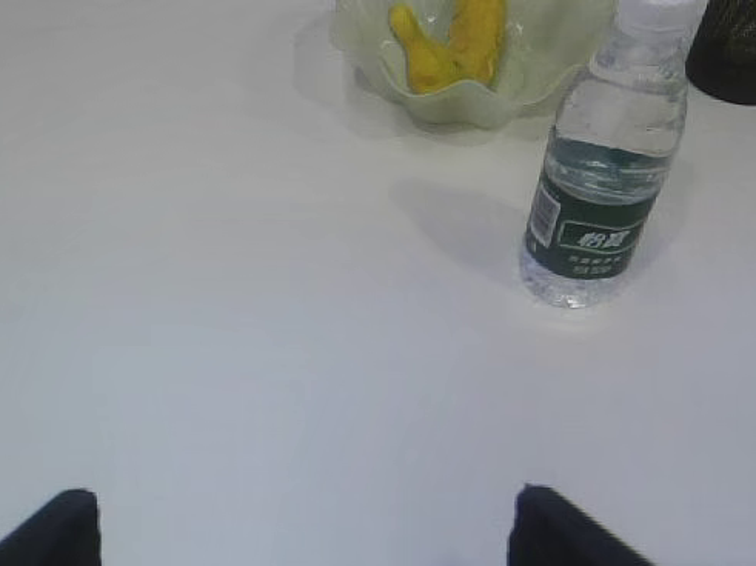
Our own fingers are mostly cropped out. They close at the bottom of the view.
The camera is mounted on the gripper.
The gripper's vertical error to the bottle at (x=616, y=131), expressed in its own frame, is 0.039 m up.
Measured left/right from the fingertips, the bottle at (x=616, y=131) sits 0.146 m right.
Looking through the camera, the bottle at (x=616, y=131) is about 0.350 m away.
